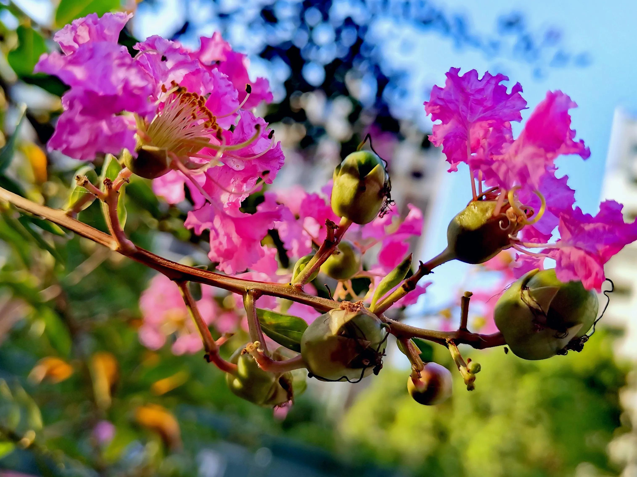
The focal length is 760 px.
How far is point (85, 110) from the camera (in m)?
0.08
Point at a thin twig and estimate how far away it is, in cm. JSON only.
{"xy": [204, 331], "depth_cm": 9.7}
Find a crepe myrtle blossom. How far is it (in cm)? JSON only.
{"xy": [171, 123], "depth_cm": 9.6}
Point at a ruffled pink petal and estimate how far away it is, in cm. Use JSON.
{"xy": [101, 79], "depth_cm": 8.2}
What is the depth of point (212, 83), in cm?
9.9
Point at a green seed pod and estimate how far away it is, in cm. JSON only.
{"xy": [545, 313], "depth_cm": 8.5}
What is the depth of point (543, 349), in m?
0.09
